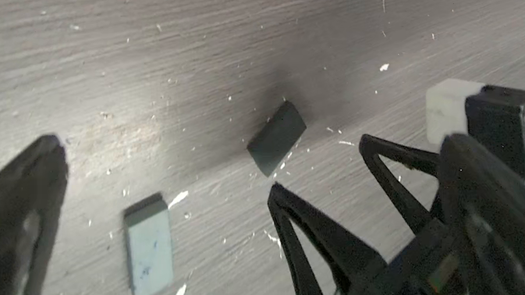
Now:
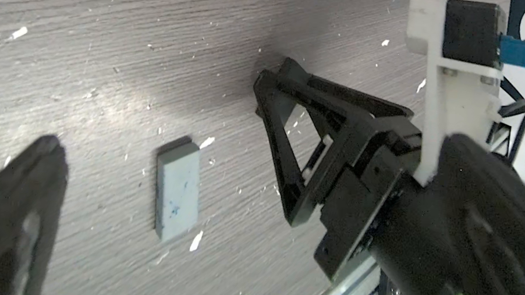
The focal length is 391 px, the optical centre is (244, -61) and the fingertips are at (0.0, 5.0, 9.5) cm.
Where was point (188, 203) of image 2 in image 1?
[161, 262]
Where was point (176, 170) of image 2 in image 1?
[142, 231]
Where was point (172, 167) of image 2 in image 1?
[138, 229]
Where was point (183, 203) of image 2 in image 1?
[155, 262]
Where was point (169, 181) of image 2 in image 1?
[136, 243]
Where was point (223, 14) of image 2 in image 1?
[182, 69]
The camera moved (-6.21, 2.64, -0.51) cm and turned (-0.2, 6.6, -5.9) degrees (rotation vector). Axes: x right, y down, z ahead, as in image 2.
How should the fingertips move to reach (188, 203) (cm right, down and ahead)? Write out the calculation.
Same point in image 1: (161, 262)
Lens distortion: small
With the camera's turn undone = (161, 262) rotated by (0.2, -6.6, 5.9) degrees = (79, 259)
Disparity in x = 79 - 188 = -109 px
Pixels from centre = 79 - 244 = -165 px
Depth = (focal length * move right - pixels from centre * move ahead) / disparity = (391 * (-6.21) - (-165) * (-0.51)) / (-109) = (-2428.11 - 84.15) / (-109) = -2512.26 / (-109) = 23.0 cm
Right of the camera: about -3.3 cm
Down from the camera: about 14.6 cm
Offset = (right, down, depth) - fingertips = (-3.3, 14.6, 23.0) - (0.0, 5.0, 9.5) = (-3.3, 9.6, 13.5) cm
Would closing now pinch that exact spot? no
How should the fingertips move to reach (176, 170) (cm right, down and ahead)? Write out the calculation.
Same point in image 1: (142, 231)
Lens distortion: small
With the camera's turn undone = (142, 231) rotated by (0.2, -6.6, 5.9) degrees = (61, 226)
Disparity in x = 61 - 176 = -115 px
Pixels from centre = 61 - 244 = -183 px
Depth = (focal length * move right - pixels from centre * move ahead) / disparity = (391 * (-6.21) - (-183) * (-0.51)) / (-115) = (-2428.11 - 93.33) / (-115) = -2521.44 / (-115) = 21.9 cm
Right of the camera: about -3.8 cm
Down from the camera: about 12.2 cm
Offset = (right, down, depth) - fingertips = (-3.8, 12.2, 21.9) - (0.0, 5.0, 9.5) = (-3.8, 7.2, 12.4) cm
Would closing now pinch that exact spot? no
